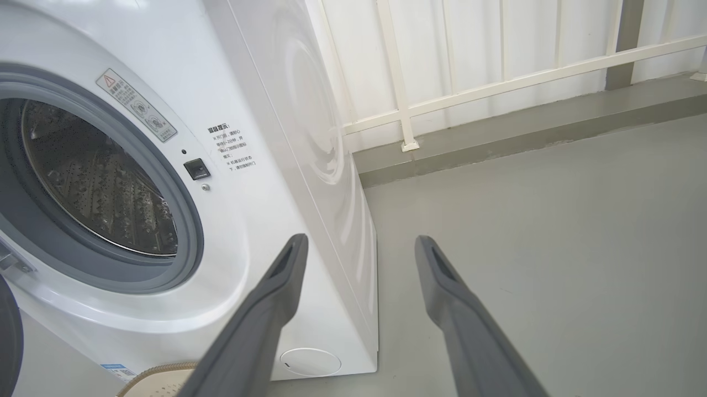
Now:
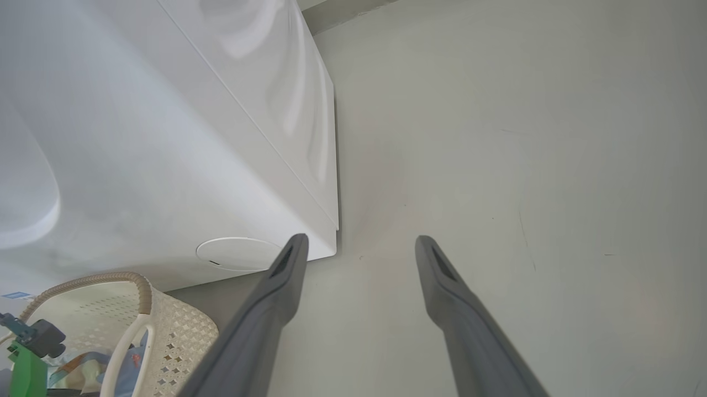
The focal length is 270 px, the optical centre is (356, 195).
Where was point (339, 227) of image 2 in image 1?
[378, 349]
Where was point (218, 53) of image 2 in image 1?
[338, 242]
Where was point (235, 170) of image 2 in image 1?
[338, 309]
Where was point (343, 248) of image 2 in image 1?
[380, 367]
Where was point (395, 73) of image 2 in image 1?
[423, 229]
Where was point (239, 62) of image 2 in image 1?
[344, 243]
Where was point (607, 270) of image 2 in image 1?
out of view
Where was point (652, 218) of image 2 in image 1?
[603, 371]
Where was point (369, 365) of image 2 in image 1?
out of view
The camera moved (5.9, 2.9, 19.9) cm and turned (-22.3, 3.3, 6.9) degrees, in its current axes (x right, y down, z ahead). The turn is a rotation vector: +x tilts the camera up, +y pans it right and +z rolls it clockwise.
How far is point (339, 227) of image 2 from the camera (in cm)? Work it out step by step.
In image 1: (378, 349)
Lens distortion: small
With the camera's turn undone = (378, 349) rotated by (22.3, -3.3, -6.9) degrees = (371, 228)
Shift in x = 371 − 339 = 32 px
Pixels from centre = 371 − 356 = 15 px
Depth = (focal length × move right − pixels from centre × move ahead) / shift = (270 × 5.9 − 15 × 19.9) / 32 = (1593 − 298.5) / 32 = 1294.5 / 32 = 40.5 cm
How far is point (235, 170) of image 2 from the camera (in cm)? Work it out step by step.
In image 1: (338, 309)
Lens distortion: small
With the camera's turn undone = (338, 309) rotated by (22.3, -3.3, -6.9) degrees = (331, 200)
Shift in x = 331 − 235 = 96 px
Pixels from centre = 331 − 356 = -25 px
Depth = (focal length × move right − pixels from centre × move ahead) / shift = (270 × 5.9 − (-25) × 19.9) / 96 = (1593 − (-497.5)) / 96 = 2090.5 / 96 = 21.8 cm
